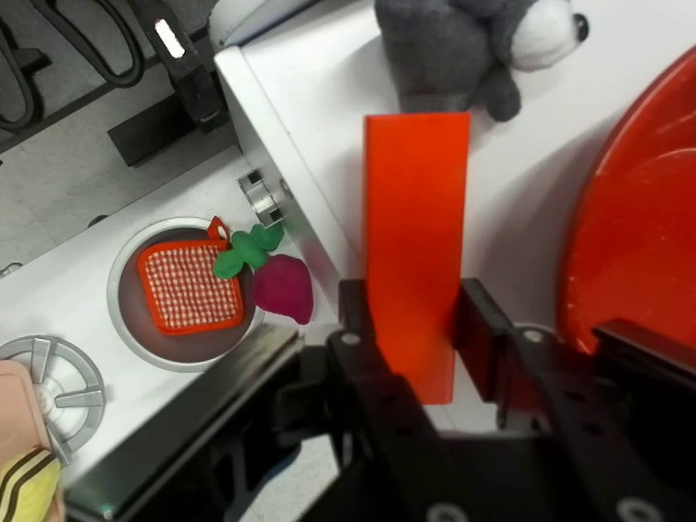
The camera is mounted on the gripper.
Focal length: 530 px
Which is at a greater distance from the camera, the toy sink @ (188, 354) or the block @ (415, 210)?
I think the toy sink.
What distance separates the grey plush toy @ (444, 44) from the camera? Give it in millimeters.
Its depth is about 148 mm.
is the spot at pixel (600, 494) more distant from the lens than the spot at pixel (685, 90)
Return a boolean.
false
Find the distance between the spot at pixel (506, 304) and the camera. Give it in millimeters.
Roughly 195 mm.
Looking at this photo, would you say the spot at pixel (254, 267) is nearer to the camera than the red bowl @ (691, 239)? Return a boolean.
false
What's the length of the vector from the block @ (415, 210) to the red bowl @ (691, 239)? Give it in millimeters.
Around 106 mm, point to point.
Tell me how far into the scene the spot at pixel (353, 264) sits, measured from the camera. Give it in millimeters.
184 mm.
